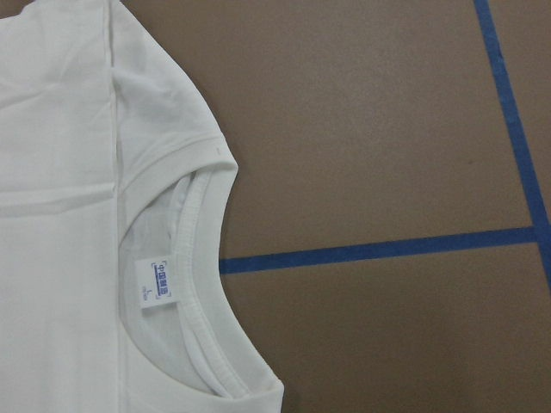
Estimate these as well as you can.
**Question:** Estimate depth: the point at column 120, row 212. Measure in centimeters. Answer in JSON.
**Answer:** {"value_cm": 27.5}

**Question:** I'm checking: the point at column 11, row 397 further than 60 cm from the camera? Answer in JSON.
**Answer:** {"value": false}

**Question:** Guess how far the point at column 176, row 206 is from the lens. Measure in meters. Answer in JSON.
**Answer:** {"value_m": 0.272}

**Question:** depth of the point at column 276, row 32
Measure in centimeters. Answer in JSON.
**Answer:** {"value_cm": 30.4}

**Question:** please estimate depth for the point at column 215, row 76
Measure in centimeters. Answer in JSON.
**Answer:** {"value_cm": 29.9}

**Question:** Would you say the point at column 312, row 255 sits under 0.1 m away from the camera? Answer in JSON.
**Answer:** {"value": false}

